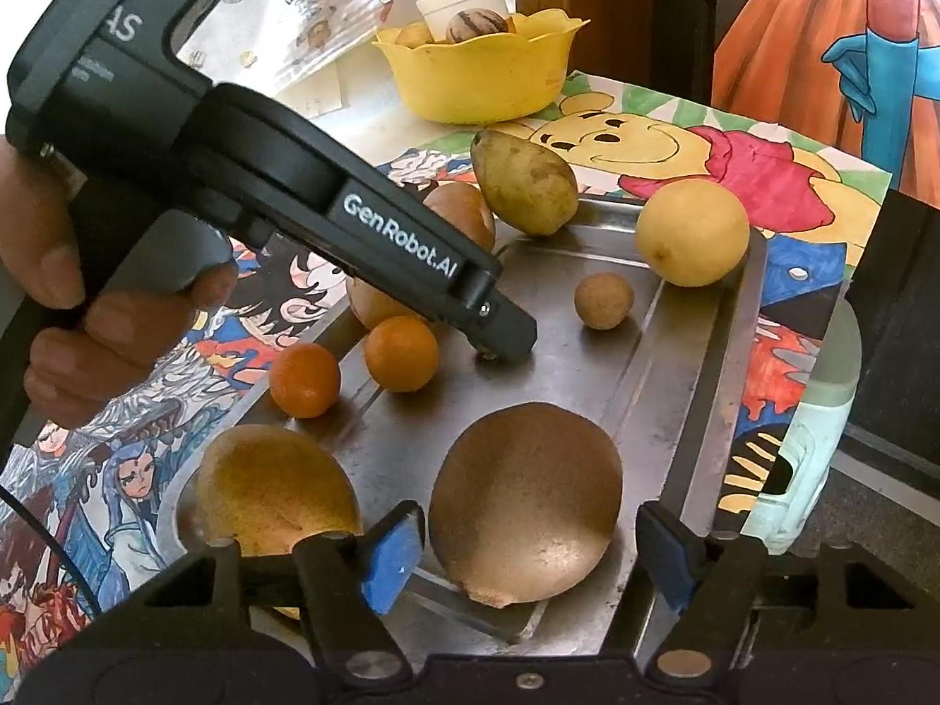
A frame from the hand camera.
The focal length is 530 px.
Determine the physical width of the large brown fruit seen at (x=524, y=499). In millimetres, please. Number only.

48

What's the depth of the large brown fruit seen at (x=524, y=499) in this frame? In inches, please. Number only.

4.8

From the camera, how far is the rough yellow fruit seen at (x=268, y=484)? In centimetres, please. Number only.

14.0

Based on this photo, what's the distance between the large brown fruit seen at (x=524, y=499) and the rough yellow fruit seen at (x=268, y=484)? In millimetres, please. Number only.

78

